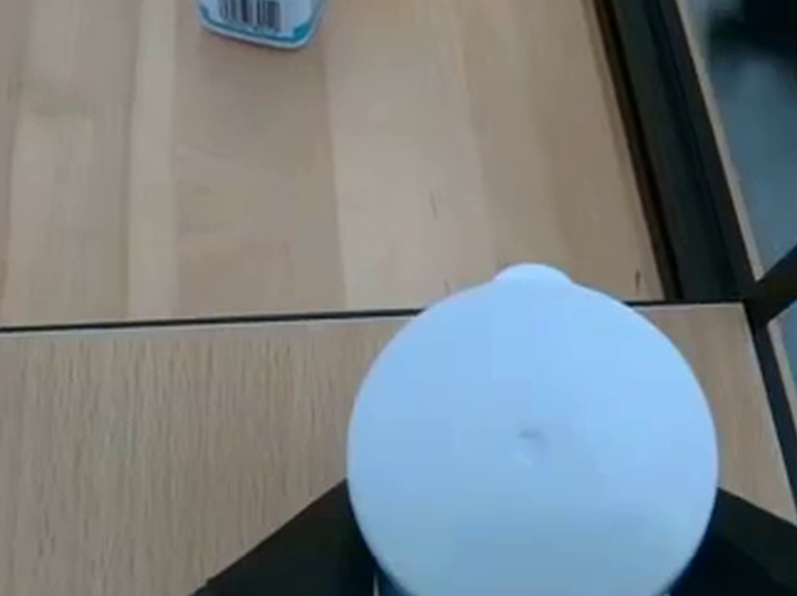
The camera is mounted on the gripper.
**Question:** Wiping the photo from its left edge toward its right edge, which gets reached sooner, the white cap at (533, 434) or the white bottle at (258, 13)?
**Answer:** The white bottle

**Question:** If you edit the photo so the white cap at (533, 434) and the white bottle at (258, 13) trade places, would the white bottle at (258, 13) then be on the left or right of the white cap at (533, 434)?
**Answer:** Right

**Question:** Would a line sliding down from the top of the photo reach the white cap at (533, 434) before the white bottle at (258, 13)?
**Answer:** No

